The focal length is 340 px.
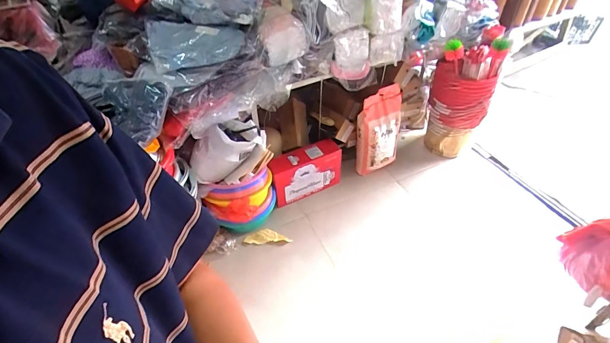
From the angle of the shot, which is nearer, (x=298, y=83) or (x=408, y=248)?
(x=298, y=83)

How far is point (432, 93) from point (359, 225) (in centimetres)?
101.5

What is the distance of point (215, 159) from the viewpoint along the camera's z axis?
5.065 ft

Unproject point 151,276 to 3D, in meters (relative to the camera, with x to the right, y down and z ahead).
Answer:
(-0.125, 0.086, 0.278)

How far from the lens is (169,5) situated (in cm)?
132.0

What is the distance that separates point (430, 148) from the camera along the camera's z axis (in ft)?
7.816

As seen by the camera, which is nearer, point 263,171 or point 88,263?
point 88,263

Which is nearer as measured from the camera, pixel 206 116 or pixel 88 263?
pixel 88 263

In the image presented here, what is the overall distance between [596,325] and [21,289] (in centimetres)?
162.4

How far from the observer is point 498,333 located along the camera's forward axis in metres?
1.391

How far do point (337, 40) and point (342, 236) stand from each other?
979 millimetres

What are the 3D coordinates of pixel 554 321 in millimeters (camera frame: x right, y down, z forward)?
(941, 566, 1289)

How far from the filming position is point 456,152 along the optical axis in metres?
2.314

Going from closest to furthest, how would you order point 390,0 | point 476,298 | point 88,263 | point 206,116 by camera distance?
point 88,263 < point 206,116 < point 476,298 < point 390,0

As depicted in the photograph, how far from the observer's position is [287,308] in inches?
64.92

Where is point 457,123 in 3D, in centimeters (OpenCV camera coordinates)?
(96.8, -30.7, 216.2)

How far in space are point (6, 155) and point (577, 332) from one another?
1.608m

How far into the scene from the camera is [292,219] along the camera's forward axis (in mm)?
1849

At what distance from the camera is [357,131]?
195.6 centimetres

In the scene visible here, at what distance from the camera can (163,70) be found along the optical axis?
1.228 meters

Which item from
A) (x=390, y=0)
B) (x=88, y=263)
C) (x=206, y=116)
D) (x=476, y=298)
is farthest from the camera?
(x=390, y=0)

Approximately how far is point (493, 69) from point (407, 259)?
4.011ft

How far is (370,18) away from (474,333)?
1457mm
